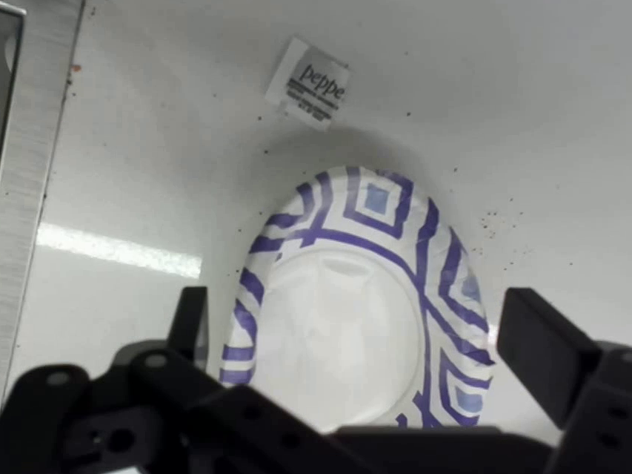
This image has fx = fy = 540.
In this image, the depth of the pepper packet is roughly 21.5 centimetres.
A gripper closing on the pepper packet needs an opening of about 3.0 centimetres.
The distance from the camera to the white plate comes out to 25.5 centimetres.
